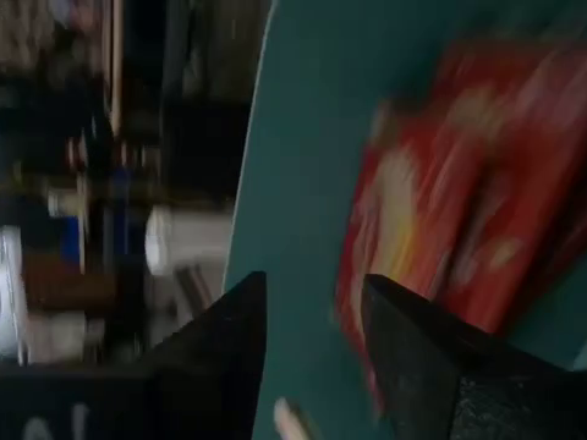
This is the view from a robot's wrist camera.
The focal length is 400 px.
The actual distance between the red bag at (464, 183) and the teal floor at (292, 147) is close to 107 millimetres.
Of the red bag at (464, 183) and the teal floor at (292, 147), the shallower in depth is the red bag.
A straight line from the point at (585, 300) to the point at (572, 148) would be 70 millimetres long.
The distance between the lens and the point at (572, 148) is 157 millimetres.
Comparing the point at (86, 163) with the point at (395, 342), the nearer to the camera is the point at (395, 342).
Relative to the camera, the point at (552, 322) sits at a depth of 189 millimetres.
